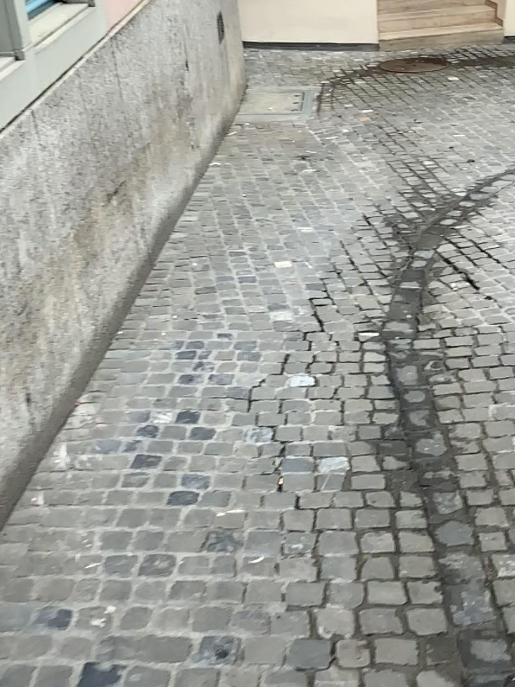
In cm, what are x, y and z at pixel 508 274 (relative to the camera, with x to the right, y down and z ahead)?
(116, -32, 455)

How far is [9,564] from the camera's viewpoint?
2.73 m

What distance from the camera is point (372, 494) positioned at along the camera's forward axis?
2983 mm

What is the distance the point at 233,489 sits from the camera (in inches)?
120

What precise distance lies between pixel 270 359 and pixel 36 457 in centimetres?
108

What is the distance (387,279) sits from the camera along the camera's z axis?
182 inches

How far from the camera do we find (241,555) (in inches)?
108

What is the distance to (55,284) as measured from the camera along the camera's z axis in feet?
11.5

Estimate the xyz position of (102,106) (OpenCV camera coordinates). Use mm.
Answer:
(-658, -1002, 4192)

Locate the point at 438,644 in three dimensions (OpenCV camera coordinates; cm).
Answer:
(43, 71, 235)

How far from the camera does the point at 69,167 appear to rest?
12.1ft

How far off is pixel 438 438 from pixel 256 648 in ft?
3.71

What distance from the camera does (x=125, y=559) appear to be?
2.74 m

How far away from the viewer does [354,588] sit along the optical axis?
2.58m
